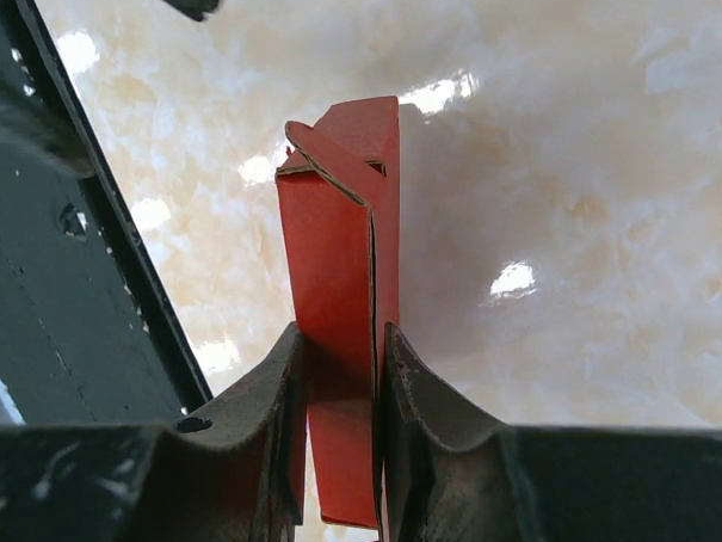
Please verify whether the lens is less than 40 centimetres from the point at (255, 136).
yes

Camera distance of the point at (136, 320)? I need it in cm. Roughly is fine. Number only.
26

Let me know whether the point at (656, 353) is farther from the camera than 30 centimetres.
no

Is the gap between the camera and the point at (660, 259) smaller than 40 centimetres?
yes

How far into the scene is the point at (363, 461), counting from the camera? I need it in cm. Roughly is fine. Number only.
13

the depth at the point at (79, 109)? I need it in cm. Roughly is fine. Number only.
23

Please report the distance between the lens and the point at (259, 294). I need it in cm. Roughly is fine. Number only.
24

